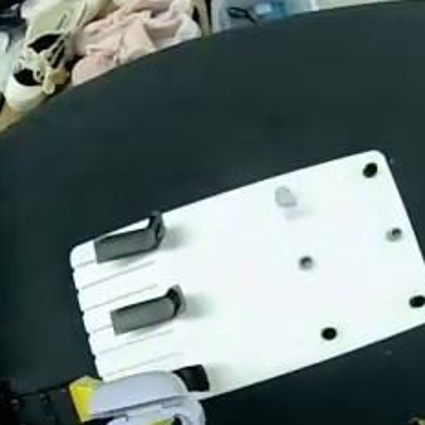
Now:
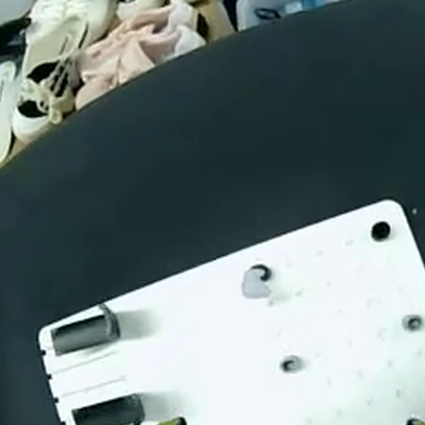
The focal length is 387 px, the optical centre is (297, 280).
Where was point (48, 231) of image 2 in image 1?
[81, 166]
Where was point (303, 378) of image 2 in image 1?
[314, 274]
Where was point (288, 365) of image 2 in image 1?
[304, 262]
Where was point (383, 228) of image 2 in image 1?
[372, 167]
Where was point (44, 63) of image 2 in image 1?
[48, 34]
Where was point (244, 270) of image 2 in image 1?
[268, 193]
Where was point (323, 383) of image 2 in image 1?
[329, 278]
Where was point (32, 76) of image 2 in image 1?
[33, 45]
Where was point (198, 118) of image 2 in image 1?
[226, 83]
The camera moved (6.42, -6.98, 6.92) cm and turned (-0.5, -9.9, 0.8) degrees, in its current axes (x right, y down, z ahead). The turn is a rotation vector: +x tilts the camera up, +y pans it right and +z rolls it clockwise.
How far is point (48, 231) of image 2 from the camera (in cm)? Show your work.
Same point in image 1: (81, 166)
Lens distortion: too large to triangulate
Estimated depth ≈ 28.7 cm
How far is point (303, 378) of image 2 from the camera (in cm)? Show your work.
Same point in image 1: (314, 274)
Lens distortion: small
Corrected for the turn = (314, 274) rotated by (0.5, 9.9, -0.8) degrees = (382, 270)
Shift in y = 270 − 378 = -108 px
Pixels from centre = 270 − 280 = -10 px
Depth = (focal length × move down − pixels from centre × move ahead) ÷ shift = (387 × (-6.98) − (-10) × 6.92) ÷ (-108) = (-2701.26 − (-69.2)) ÷ (-108) = -2632.06 ÷ (-108) = 24.4 cm
